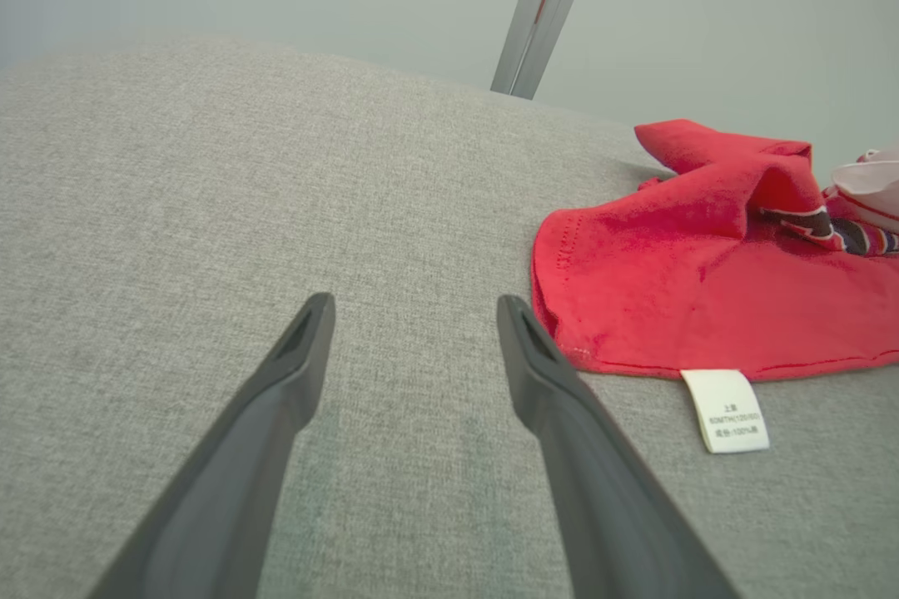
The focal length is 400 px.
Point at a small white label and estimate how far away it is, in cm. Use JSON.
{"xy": [728, 410], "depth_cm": 15.0}
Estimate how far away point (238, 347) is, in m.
0.141
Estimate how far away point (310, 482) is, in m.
0.119
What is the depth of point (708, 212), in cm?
19.6
